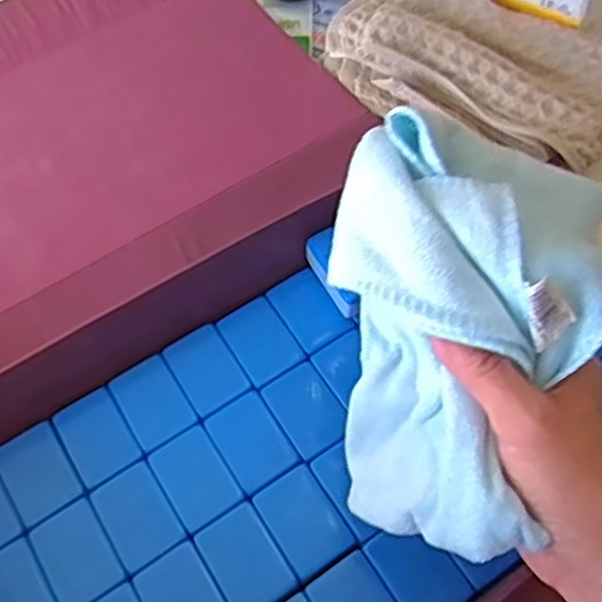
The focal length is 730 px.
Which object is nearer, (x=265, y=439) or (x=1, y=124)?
(x=265, y=439)

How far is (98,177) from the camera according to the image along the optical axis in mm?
499

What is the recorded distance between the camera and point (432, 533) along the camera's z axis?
31.0cm

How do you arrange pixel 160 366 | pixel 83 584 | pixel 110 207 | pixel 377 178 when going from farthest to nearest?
1. pixel 110 207
2. pixel 160 366
3. pixel 83 584
4. pixel 377 178

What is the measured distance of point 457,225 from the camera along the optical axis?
0.29 metres

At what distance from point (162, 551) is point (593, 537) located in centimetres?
21.3

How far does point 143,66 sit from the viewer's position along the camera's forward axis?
1.842 ft

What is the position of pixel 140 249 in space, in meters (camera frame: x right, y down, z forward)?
(-0.105, -0.034, 0.476)

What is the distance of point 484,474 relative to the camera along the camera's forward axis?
294mm

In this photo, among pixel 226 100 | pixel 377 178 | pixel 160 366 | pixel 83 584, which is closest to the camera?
pixel 377 178

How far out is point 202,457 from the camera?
413 mm

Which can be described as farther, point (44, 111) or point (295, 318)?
point (44, 111)

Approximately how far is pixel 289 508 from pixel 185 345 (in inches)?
4.47

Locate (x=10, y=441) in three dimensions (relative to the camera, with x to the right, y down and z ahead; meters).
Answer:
(-0.165, 0.079, 0.417)

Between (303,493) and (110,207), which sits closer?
(303,493)

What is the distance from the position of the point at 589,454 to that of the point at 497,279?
0.07 metres

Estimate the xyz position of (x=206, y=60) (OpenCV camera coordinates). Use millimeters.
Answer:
(-75, -190, 565)

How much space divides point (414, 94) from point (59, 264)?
0.912ft

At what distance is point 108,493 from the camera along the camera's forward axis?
1.324 ft

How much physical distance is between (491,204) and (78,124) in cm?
34.6

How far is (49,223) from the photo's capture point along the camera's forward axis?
0.48 m

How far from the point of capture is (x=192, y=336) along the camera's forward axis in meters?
0.45

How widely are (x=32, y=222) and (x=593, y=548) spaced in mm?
379
